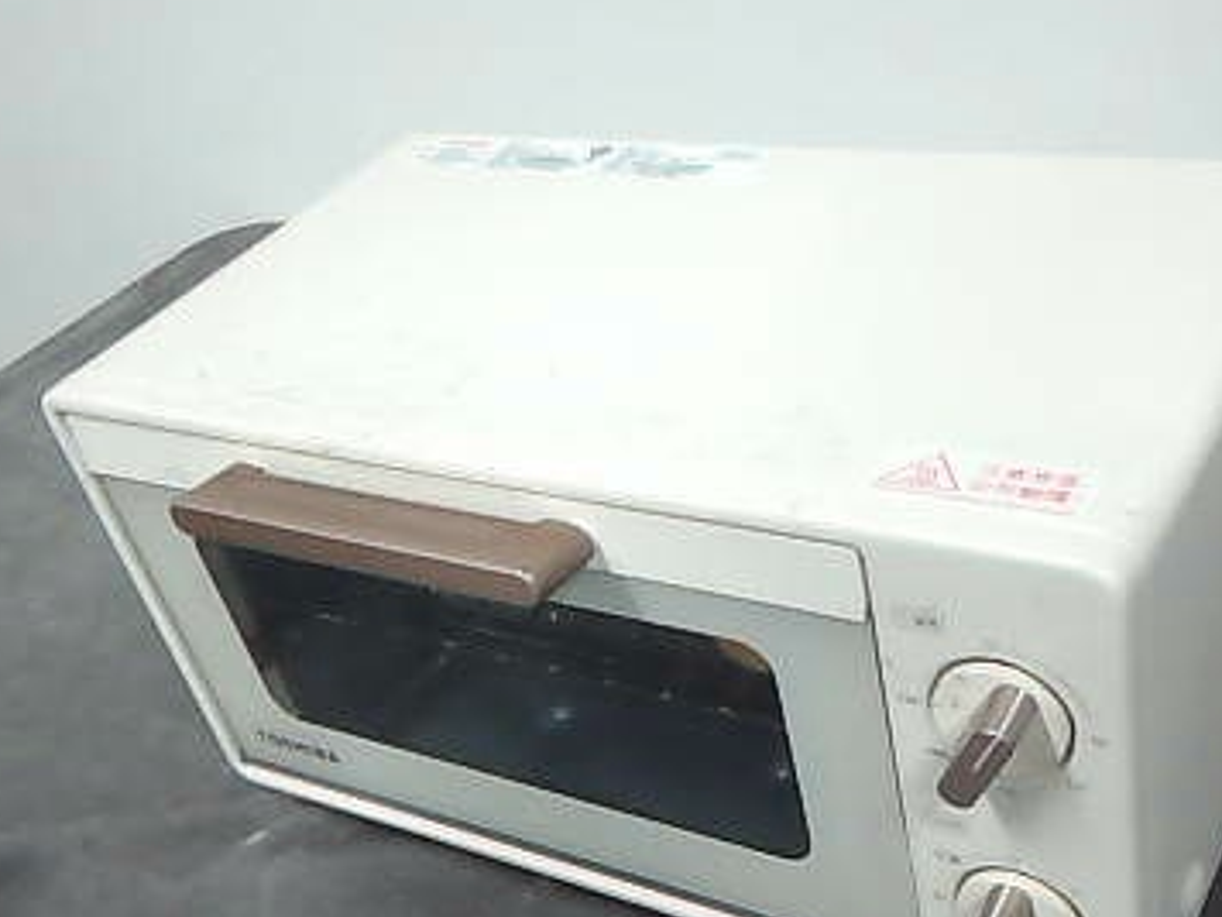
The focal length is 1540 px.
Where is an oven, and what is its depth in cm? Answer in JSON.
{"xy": [729, 558], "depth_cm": 39.5}
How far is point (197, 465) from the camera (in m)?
0.490
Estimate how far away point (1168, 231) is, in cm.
45.2
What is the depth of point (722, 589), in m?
0.404
